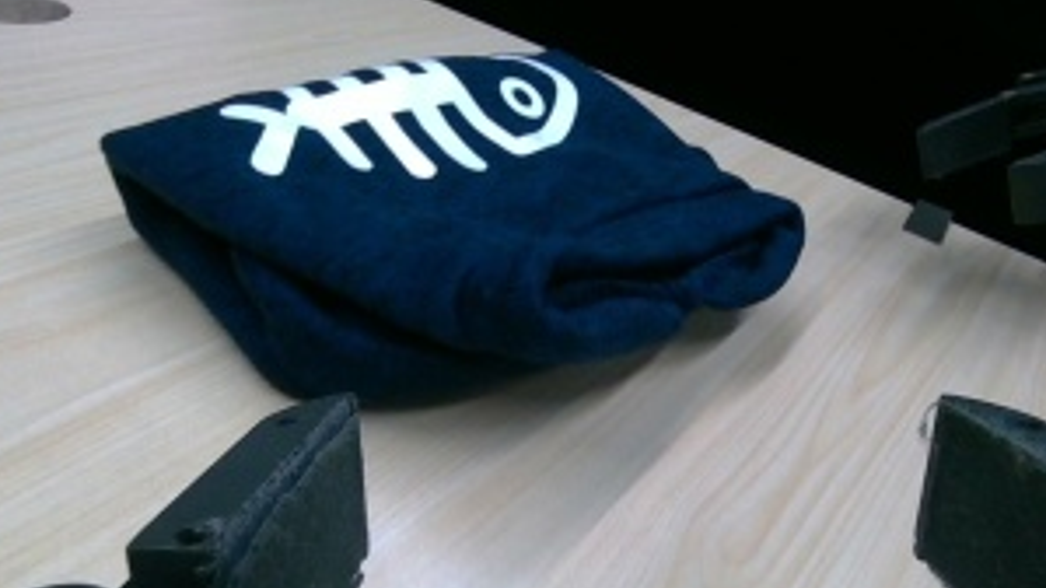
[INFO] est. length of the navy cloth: 19.3 cm
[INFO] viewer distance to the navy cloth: 21.5 cm
